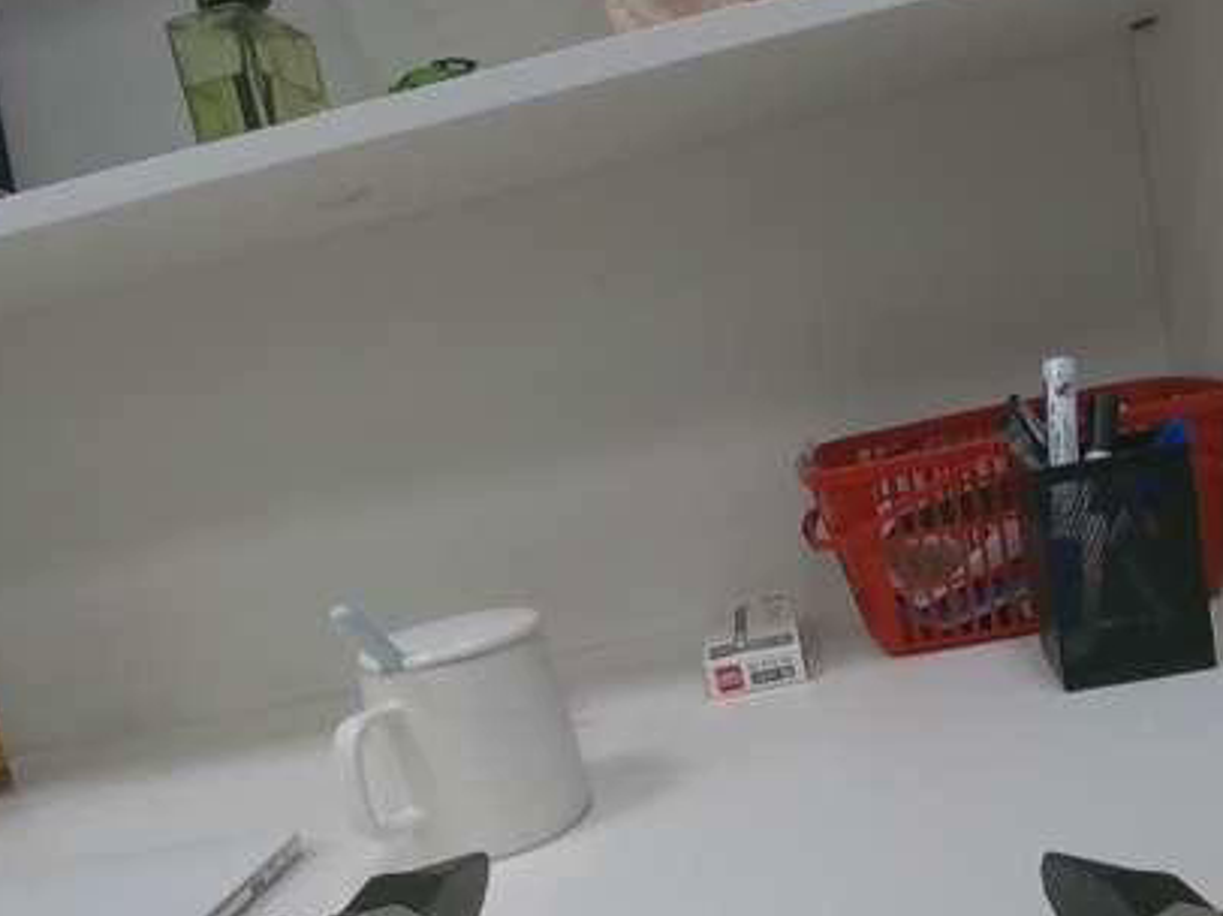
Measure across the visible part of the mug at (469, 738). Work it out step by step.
Actual size ≈ 9.9 cm
Edges: (342, 770), (567, 714)
Size in pixels = √((567 − 342)² + (770 − 714)²) = 232 px
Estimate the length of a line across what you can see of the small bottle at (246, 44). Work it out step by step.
Actual size ≈ 7.0 cm
Edges: (179, 63), (298, 31)
Size in pixels = √((298 − 179)² + (63 − 31)²) = 123 px
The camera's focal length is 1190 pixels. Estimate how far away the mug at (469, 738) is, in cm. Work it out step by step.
Distance from the camera = focal length × actual size / size in pixels = 1190 × 9.9 / 232 = 50.8 cm
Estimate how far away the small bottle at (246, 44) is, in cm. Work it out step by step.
Distance from the camera = focal length × actual size / size in pixels = 1190 × 7.0 / 123 = 67.7 cm
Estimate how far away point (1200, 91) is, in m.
0.64
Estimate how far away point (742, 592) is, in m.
0.85
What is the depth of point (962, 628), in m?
0.68
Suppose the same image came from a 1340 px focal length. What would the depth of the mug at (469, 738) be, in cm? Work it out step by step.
Distance from the camera = focal length × actual size / size in pixels = 1340 × 9.9 / 232 = 57.2 cm
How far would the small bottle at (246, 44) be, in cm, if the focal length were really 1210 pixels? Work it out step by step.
Distance from the camera = focal length × actual size / size in pixels = 1210 × 7.0 / 123 = 68.9 cm
